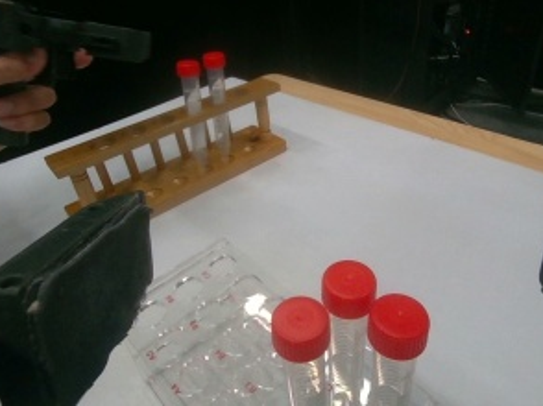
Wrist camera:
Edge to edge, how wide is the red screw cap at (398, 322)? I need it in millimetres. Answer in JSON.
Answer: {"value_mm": 20}
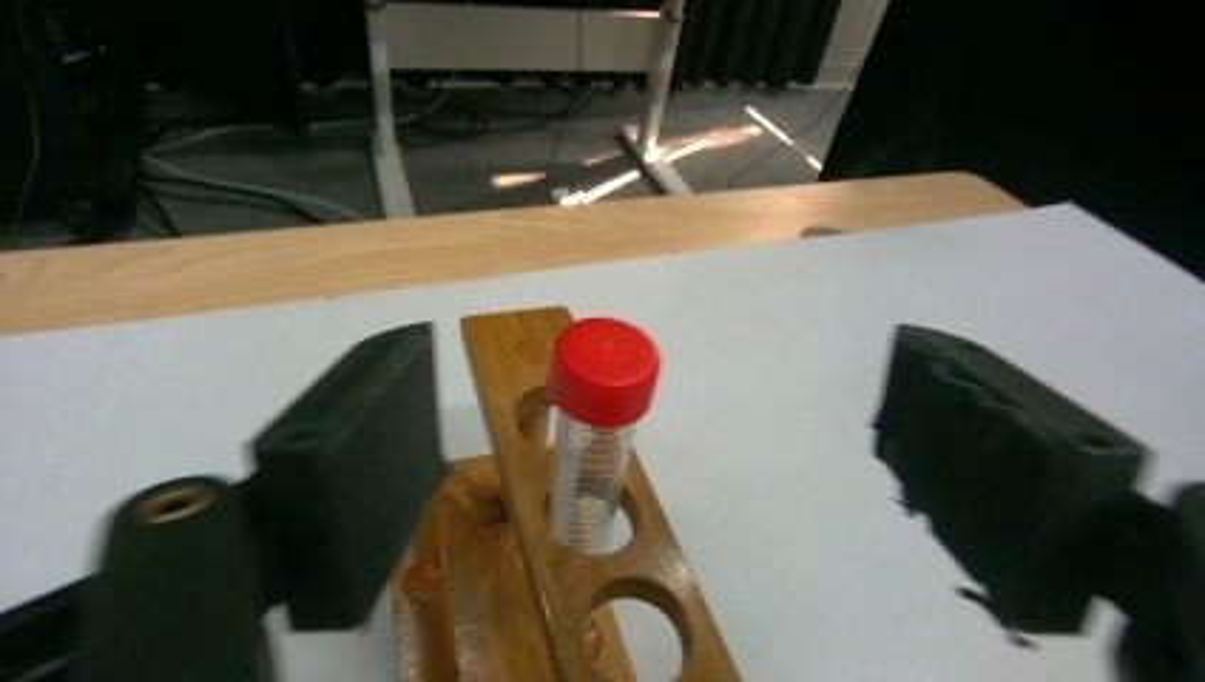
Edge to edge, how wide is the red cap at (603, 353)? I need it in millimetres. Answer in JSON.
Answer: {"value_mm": 20}
